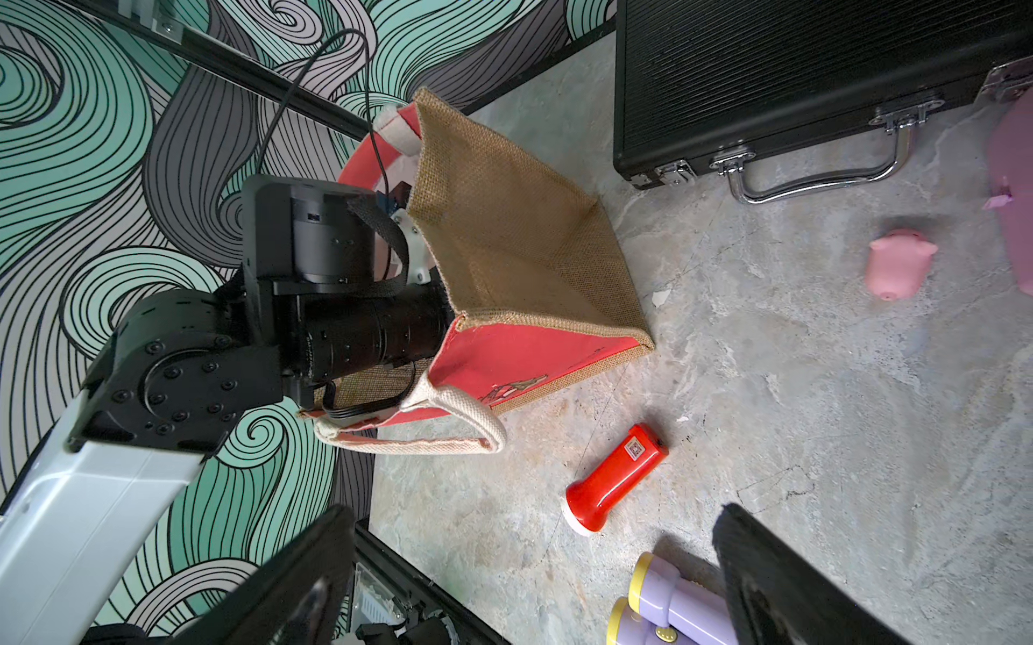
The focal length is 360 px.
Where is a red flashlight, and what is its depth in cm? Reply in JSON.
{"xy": [615, 475], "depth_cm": 34.5}
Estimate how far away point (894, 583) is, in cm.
24.3
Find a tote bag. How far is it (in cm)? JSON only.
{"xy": [519, 234], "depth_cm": 32.7}
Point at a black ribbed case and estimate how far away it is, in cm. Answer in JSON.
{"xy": [783, 72], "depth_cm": 26.9}
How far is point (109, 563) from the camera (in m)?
0.20
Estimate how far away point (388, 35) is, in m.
0.54
